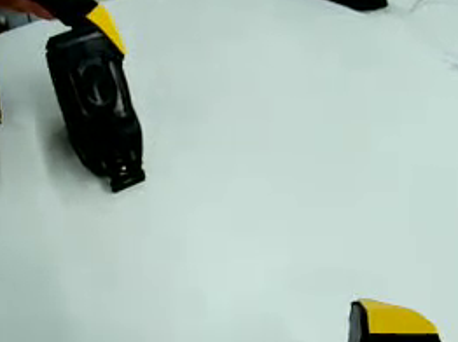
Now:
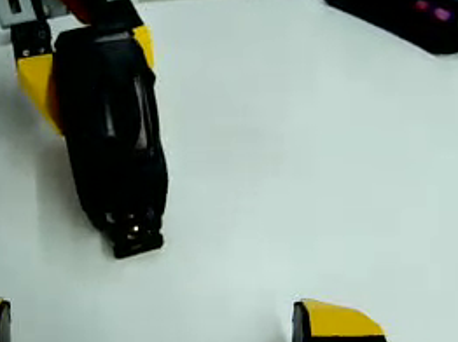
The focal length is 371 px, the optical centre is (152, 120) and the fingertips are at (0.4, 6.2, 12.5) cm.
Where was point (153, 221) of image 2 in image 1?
[135, 162]
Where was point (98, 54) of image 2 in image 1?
[81, 49]
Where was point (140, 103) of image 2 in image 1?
[115, 79]
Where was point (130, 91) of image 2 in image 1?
[106, 70]
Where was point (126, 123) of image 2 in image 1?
[108, 94]
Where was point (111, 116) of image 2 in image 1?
[97, 90]
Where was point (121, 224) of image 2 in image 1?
[113, 167]
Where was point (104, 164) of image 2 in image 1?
[95, 127]
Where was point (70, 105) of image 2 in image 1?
[64, 89]
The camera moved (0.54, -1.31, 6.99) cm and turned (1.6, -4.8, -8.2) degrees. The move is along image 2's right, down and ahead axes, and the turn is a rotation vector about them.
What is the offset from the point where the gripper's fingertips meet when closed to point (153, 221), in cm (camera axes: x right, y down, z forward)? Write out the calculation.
Same point in image 1: (135, 162)
Lens distortion: small
With the camera's turn undone = (135, 162) rotated by (-1.6, 4.8, 8.2) degrees = (159, 172)
Parallax in y = 172 - 221 = -49 px
Pixels from centre = 172 - 120 = 52 px
Depth = (focal length * move down - pixels from centre * move ahead) / parallax = (371 * (-1.31) - 52 * 6.99) / (-49) = (-486.01 - 363.48) / (-49) = -849.49 / (-49) = 17.3 cm
Right of the camera ~ 0.0 cm
Down from the camera ~ 4.9 cm
From the fingertips = (right, down, depth) - fingertips = (0.0, 4.9, 17.3) - (0.4, 6.2, 12.5) = (-0.4, -1.3, 4.8) cm
Would closing now pinch that exact spot? no
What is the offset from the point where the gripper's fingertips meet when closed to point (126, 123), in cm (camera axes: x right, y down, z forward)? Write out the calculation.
Same point in image 1: (108, 94)
Lens distortion: small
With the camera's turn undone = (108, 94) rotated by (-1.6, 4.8, 8.2) degrees = (143, 101)
Parallax in y = 101 - 123 = -22 px
Pixels from centre = 101 - 120 = -19 px
Depth = (focal length * move down - pixels from centre * move ahead) / parallax = (371 * (-1.31) - (-19) * 6.99) / (-22) = (-486.01 - (-132.81)) / (-22) = -353.2 / (-22) = 16.1 cm
Right of the camera = (x - centre x) * depth / focal length = (126 - 152) * 16.1 / 371 = -1.1 cm
Down from the camera = (y - centre y) * depth / focal length = (123 - 120) * 16.1 / 371 = 0.1 cm
From the fingertips = (right, down, depth) - fingertips = (-1.1, 0.1, 16.1) - (0.4, 6.2, 12.5) = (-1.5, -6.1, 3.6) cm
Would closing now pinch that exact spot? no
